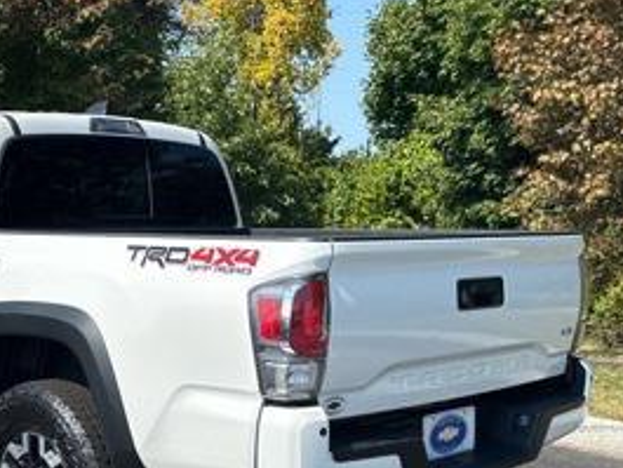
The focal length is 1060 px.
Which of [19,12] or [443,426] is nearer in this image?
[443,426]

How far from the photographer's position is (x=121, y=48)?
574 inches

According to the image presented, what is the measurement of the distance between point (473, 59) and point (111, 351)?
14.0 meters

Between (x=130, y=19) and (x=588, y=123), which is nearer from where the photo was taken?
(x=588, y=123)

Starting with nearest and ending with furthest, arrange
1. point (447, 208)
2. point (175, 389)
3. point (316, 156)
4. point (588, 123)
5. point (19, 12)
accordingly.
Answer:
1. point (175, 389)
2. point (588, 123)
3. point (19, 12)
4. point (447, 208)
5. point (316, 156)

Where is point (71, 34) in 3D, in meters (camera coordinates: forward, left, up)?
(13.68, 3.07, 2.56)

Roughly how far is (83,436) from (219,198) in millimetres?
2206

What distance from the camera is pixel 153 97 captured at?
636 inches

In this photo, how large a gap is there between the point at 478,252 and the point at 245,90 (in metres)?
19.9

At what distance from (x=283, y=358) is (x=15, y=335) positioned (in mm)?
1322

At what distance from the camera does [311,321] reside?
3.40 meters

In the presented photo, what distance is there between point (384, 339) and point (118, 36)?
37.0 ft

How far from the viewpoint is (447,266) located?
3944 millimetres

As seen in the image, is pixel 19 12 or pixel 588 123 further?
pixel 19 12

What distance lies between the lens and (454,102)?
17.8 m

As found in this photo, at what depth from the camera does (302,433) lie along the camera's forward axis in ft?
11.0

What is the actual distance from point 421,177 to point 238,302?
49.7ft

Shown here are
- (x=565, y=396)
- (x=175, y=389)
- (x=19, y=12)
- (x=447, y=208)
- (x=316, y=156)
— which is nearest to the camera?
(x=175, y=389)

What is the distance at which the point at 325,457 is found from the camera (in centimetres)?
340

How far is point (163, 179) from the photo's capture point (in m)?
5.43

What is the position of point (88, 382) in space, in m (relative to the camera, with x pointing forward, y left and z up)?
(3.86, 0.83, -0.55)

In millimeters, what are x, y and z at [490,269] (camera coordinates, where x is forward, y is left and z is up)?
(4150, -658, -140)

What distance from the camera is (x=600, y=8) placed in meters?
11.2
